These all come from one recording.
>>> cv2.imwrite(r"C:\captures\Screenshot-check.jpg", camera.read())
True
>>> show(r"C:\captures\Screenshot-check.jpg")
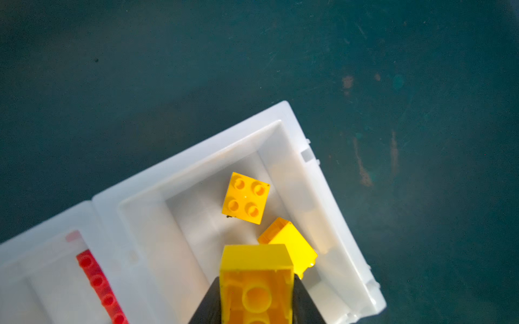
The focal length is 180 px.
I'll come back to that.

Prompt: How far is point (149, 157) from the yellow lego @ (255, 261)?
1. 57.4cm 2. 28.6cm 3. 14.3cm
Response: 3. 14.3cm

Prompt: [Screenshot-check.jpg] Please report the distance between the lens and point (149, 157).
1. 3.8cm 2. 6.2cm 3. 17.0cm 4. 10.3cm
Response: 3. 17.0cm

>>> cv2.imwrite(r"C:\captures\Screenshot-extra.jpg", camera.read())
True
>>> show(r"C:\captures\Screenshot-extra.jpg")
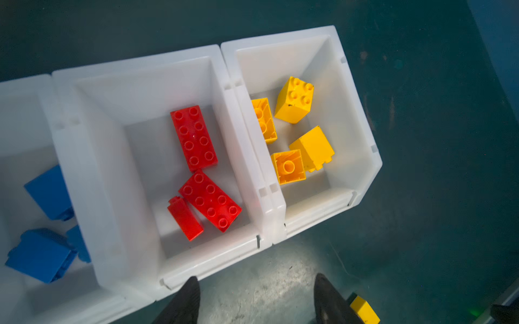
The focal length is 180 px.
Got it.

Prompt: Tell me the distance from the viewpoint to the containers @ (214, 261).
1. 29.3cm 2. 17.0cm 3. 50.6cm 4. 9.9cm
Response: 2. 17.0cm

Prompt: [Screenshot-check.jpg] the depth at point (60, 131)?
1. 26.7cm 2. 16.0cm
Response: 2. 16.0cm

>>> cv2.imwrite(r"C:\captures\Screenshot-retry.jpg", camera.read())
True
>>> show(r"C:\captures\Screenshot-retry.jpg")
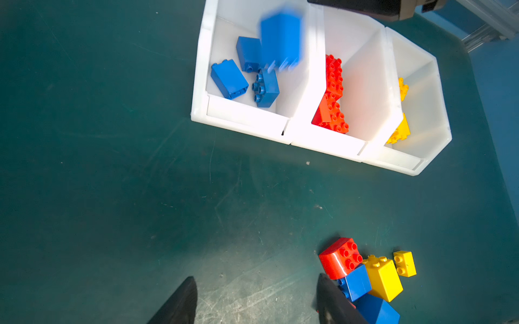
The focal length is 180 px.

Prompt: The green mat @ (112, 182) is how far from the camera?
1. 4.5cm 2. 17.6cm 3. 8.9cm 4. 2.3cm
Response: 2. 17.6cm

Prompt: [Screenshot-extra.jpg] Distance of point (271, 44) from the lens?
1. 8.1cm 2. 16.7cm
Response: 2. 16.7cm

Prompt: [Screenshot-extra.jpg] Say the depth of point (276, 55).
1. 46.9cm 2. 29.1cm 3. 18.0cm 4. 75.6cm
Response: 3. 18.0cm

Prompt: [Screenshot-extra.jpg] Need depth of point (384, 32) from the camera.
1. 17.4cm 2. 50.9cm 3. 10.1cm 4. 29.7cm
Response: 4. 29.7cm

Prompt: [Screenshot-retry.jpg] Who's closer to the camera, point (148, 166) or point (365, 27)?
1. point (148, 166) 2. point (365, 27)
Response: 1. point (148, 166)

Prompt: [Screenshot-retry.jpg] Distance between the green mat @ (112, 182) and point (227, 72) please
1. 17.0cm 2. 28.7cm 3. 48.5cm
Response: 1. 17.0cm

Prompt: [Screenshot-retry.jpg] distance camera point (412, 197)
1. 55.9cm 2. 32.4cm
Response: 2. 32.4cm

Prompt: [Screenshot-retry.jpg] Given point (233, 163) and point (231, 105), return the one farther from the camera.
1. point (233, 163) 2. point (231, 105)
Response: 1. point (233, 163)

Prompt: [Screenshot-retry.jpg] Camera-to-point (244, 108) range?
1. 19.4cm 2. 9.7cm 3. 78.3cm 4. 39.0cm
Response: 1. 19.4cm

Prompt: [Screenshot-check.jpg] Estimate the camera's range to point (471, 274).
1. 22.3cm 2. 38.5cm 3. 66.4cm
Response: 1. 22.3cm

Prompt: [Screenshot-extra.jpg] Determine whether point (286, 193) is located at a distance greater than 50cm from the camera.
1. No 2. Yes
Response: 1. No

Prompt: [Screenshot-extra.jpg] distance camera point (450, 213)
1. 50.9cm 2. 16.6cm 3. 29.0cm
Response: 3. 29.0cm

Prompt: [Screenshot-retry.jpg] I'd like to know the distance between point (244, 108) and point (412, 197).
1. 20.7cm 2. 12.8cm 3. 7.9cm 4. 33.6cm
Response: 4. 33.6cm

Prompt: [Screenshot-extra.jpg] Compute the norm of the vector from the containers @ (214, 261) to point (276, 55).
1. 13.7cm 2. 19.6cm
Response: 2. 19.6cm

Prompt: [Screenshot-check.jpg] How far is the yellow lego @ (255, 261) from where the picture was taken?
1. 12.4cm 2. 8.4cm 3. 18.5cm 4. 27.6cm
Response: 2. 8.4cm

